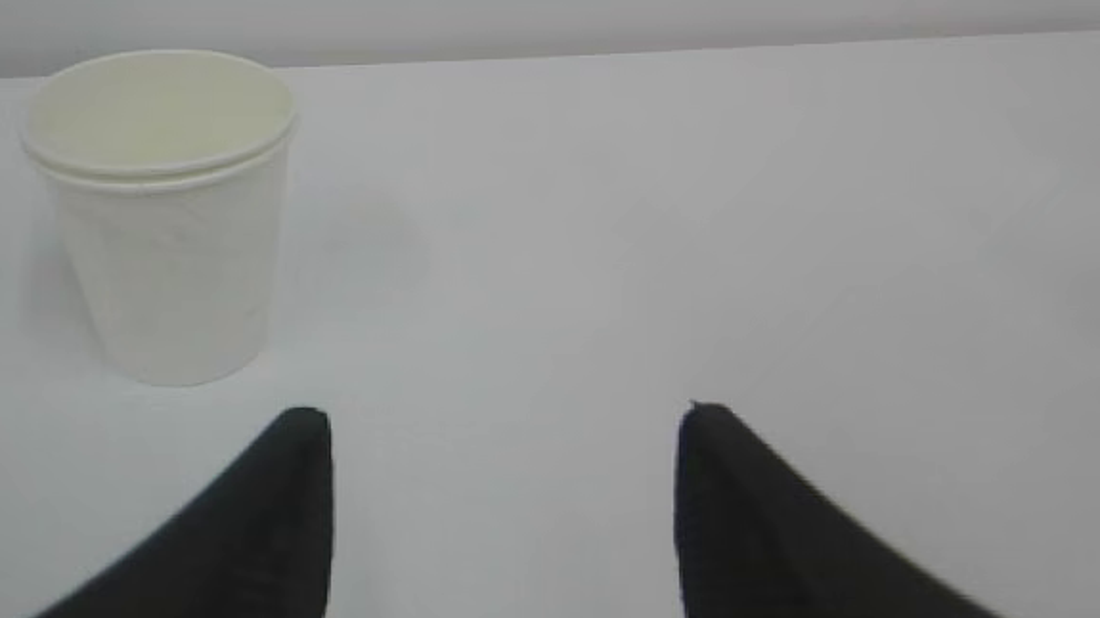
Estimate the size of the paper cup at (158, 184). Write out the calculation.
Actual size ≈ 10.2 cm
Opposite edges: (158, 52), (158, 383)
Size in the image = 383 - 52 = 331 px
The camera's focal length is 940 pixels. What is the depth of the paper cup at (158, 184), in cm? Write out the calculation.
Depth = focal length * actual size / size in the image = 940 * 10.2 / 331 = 29.0 cm
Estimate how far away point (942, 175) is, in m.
0.44
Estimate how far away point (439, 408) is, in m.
0.29
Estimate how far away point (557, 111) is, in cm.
46.1
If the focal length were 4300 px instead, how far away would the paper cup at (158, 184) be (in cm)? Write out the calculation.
Depth = focal length * actual size / size in the image = 4300 * 10.2 / 331 = 132.5 cm
